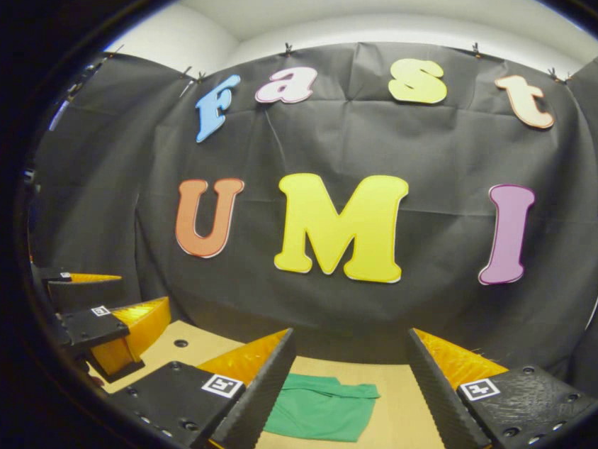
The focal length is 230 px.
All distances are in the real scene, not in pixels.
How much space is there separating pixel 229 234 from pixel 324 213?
0.311 meters

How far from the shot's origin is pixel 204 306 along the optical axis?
710mm

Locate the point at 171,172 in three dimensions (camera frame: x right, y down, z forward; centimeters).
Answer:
(-55.7, -24.8, 83.0)

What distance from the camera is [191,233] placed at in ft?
2.428

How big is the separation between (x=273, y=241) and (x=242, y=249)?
105 millimetres

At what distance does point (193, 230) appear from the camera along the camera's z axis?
73.9 centimetres

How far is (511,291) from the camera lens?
0.395 metres

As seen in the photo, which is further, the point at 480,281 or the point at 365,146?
the point at 365,146

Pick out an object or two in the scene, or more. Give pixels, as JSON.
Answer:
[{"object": "shirt", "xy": [319, 412]}]

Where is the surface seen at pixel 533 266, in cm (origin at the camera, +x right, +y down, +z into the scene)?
(64.3, 13.1, 36.5)

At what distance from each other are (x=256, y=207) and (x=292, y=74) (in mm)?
614

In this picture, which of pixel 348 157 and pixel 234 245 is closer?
pixel 348 157

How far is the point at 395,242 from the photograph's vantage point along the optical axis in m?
0.528

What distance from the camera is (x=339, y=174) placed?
599mm

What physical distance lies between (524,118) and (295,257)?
3.042 feet

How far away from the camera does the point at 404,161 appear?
54.1 centimetres

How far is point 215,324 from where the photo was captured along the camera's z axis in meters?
0.710
